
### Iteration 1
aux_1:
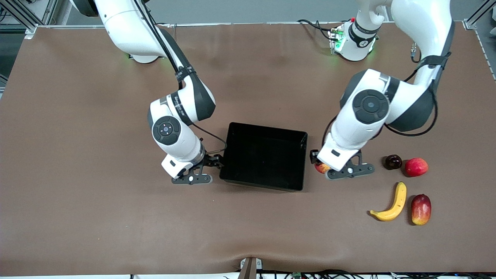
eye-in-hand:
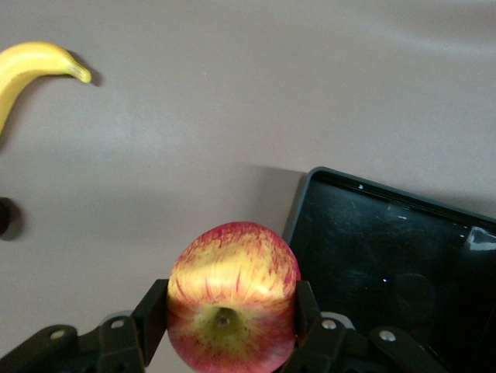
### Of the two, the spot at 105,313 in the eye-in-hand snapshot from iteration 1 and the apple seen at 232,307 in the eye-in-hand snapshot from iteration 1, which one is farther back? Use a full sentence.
Looking at the spot at 105,313 in the eye-in-hand snapshot from iteration 1 and the apple seen at 232,307 in the eye-in-hand snapshot from iteration 1, the one further back is the spot at 105,313 in the eye-in-hand snapshot from iteration 1.

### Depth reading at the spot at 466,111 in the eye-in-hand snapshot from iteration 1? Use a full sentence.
The depth at the spot at 466,111 in the eye-in-hand snapshot from iteration 1 is 38 cm.


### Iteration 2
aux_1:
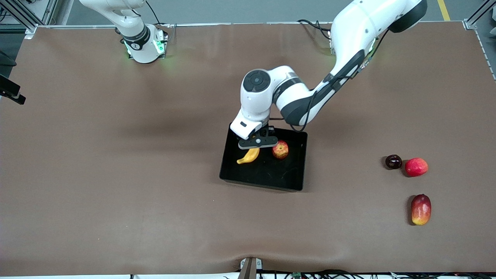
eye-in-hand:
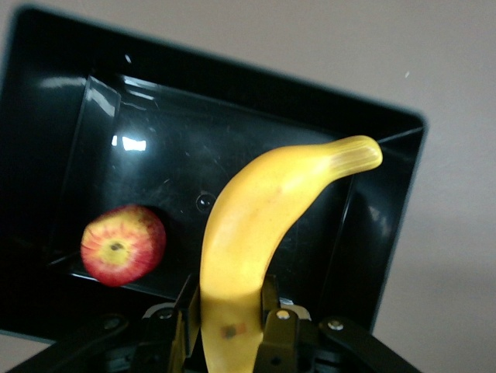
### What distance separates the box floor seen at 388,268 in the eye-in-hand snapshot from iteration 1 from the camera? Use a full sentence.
The distance between the lens and the box floor seen at 388,268 in the eye-in-hand snapshot from iteration 1 is 40 cm.

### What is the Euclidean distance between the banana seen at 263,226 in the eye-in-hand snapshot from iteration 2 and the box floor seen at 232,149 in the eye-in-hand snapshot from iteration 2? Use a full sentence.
A string stretched from the banana seen at 263,226 in the eye-in-hand snapshot from iteration 2 to the box floor seen at 232,149 in the eye-in-hand snapshot from iteration 2 would measure 20 cm.

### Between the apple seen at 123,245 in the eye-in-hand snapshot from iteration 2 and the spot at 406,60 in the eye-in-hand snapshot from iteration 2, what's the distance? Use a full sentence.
The Euclidean distance from the apple seen at 123,245 in the eye-in-hand snapshot from iteration 2 to the spot at 406,60 in the eye-in-hand snapshot from iteration 2 measures 34 cm.

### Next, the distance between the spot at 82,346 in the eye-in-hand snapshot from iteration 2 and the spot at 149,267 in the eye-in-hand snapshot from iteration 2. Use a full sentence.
The spot at 149,267 in the eye-in-hand snapshot from iteration 2 lies at a distance from the spot at 82,346 in the eye-in-hand snapshot from iteration 2 of about 17 cm.

